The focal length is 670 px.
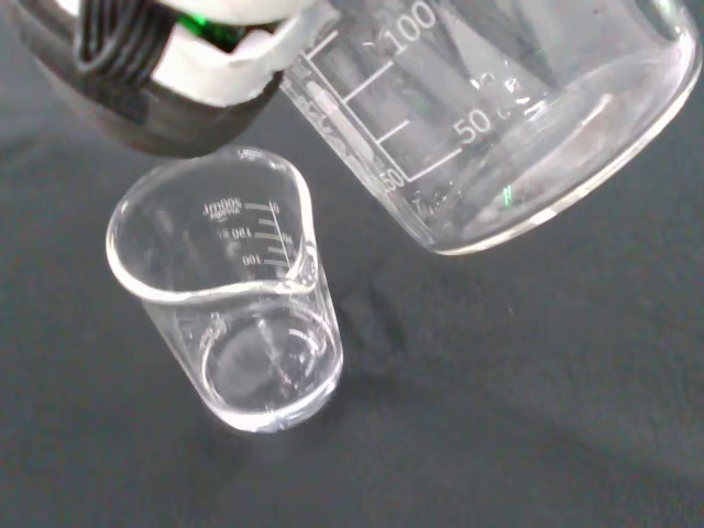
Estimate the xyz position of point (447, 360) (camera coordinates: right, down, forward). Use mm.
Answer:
(40, 42, 295)

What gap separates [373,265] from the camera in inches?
13.13

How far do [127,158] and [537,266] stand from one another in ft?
0.82

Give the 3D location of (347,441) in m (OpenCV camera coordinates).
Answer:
(-0.003, 0.073, 0.278)

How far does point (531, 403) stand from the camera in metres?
0.28

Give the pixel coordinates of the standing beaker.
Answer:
(238, 318)

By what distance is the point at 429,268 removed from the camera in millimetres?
328

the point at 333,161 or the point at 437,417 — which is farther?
the point at 333,161

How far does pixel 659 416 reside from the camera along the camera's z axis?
0.27 meters

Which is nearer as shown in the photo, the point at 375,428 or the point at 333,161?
the point at 375,428

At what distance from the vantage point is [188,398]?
11.80 inches

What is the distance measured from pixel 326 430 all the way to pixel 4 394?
153 mm

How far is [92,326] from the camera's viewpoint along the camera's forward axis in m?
0.33

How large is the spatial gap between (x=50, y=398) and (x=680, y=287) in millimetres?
289

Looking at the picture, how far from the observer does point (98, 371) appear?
315mm

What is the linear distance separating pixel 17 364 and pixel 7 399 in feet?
0.06

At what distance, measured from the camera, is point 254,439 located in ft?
0.93

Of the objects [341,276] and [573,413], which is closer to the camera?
[573,413]
